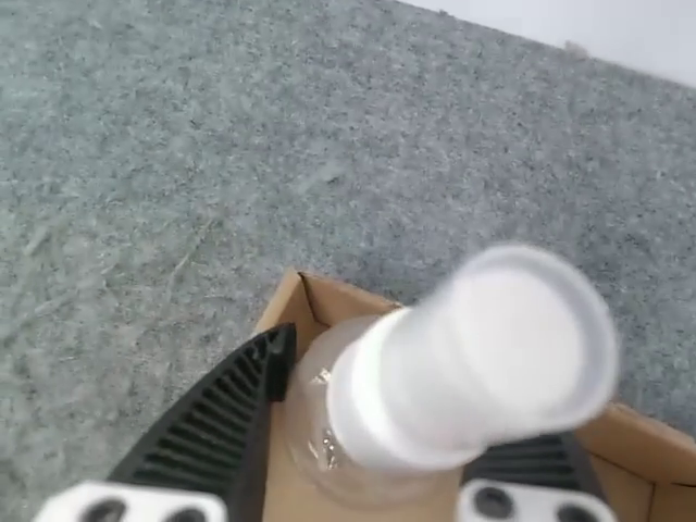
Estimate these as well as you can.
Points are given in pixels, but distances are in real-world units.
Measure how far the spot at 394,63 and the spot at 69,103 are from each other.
18.7 cm
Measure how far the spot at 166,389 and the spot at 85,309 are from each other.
5.5 cm
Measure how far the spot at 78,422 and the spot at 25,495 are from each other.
3.3 cm
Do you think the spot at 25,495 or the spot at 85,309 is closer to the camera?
The spot at 25,495
